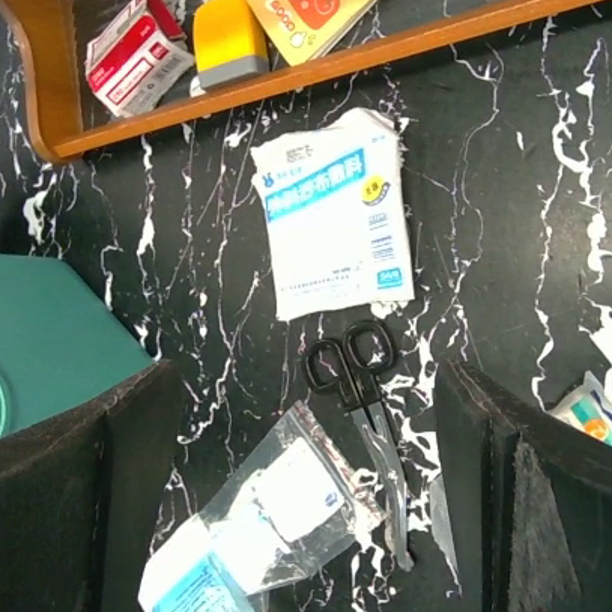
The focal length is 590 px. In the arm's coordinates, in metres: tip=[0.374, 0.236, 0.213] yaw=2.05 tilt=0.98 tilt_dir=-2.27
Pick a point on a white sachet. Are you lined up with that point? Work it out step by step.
White sachet: pixel (331, 217)
Where the gripper would land, going straight down: (491, 335)
Gap right in the picture ≈ -0.088 m
Gap up in the picture ≈ 0.067 m
Picture right, in the arm's axes = (cos(yaw), sin(yaw)) = (cos(2.05), sin(2.05)) = (-0.461, 0.887)
Picture up, in the arm's axes = (-sin(yaw), cos(yaw)) = (-0.887, -0.461)
Move = gap right × picture right + gap up × picture up = -0.088 × (-0.461, 0.887) + 0.067 × (-0.887, -0.461) = (-0.019, -0.109) m
Target = tip + move = (0.374, 0.236) + (-0.019, -0.109) = (0.355, 0.127) m
Length of the move = √((-0.019)² + (-0.109)²) = 0.111 m
Lined up (within 0.02 m)? 0.111 ≥ 0.02, so no
